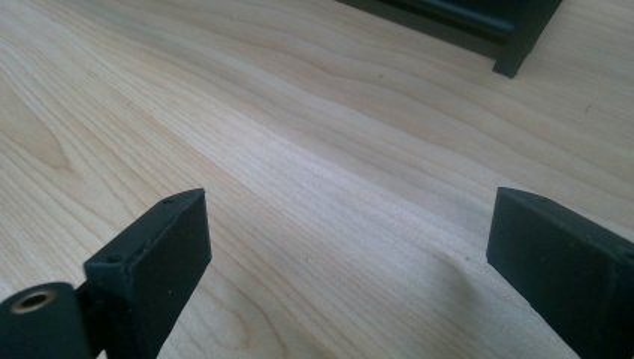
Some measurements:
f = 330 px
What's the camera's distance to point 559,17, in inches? It's 5.3 inches away.
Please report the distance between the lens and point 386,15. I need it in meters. Roughly 0.139 meters.
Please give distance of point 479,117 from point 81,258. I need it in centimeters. Around 12.9 centimeters, point to point.
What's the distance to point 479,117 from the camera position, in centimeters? Roughly 11.0 centimeters from the viewpoint.
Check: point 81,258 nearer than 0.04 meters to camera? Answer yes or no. no
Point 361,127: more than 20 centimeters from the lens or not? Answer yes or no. no
